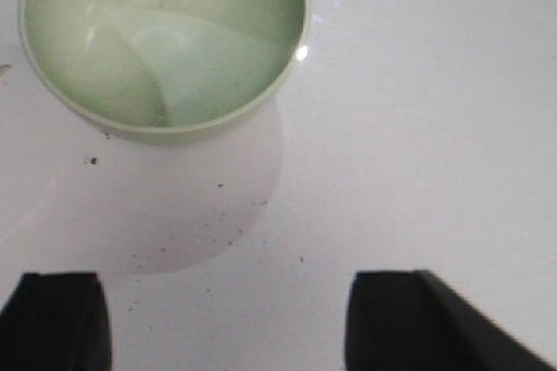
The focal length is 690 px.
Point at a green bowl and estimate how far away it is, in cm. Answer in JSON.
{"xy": [164, 4], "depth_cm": 36.6}
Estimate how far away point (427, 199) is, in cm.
34.3
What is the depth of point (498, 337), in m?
0.090
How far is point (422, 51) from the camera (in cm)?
38.0
